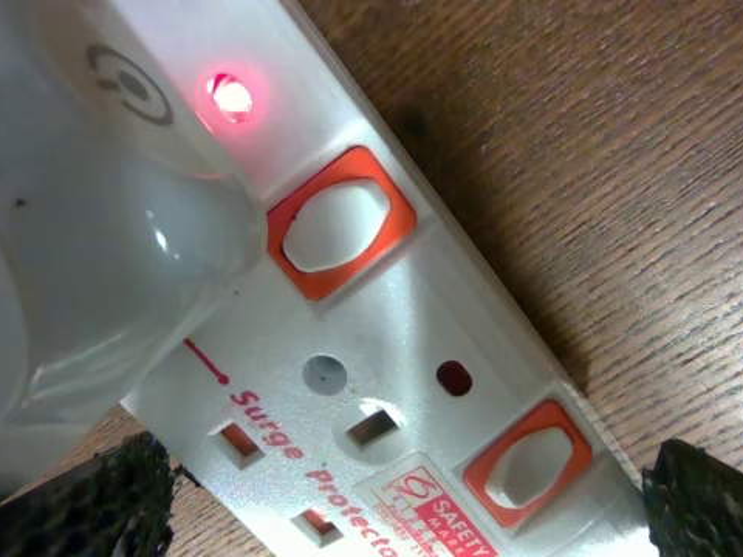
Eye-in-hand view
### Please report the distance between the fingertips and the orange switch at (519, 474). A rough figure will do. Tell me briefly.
2 centimeters away.

